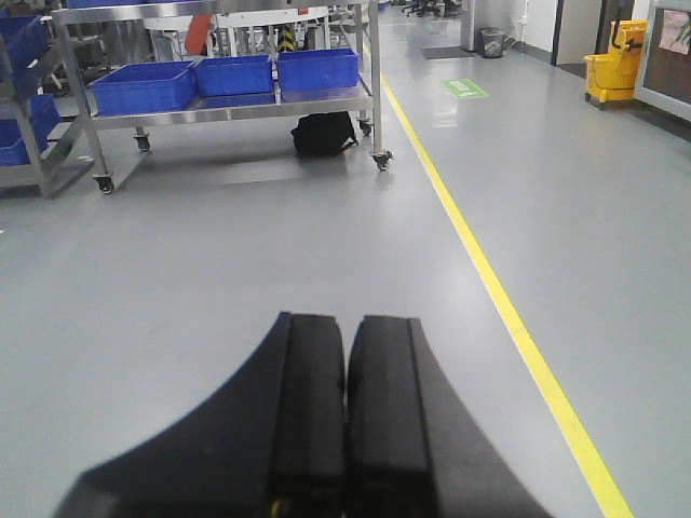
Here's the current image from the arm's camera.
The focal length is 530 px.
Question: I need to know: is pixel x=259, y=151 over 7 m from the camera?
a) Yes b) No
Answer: b

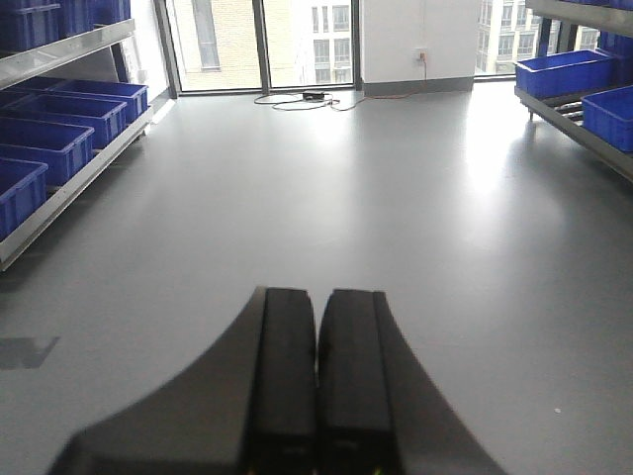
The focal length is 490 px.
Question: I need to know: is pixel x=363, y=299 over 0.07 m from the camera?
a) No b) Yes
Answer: b

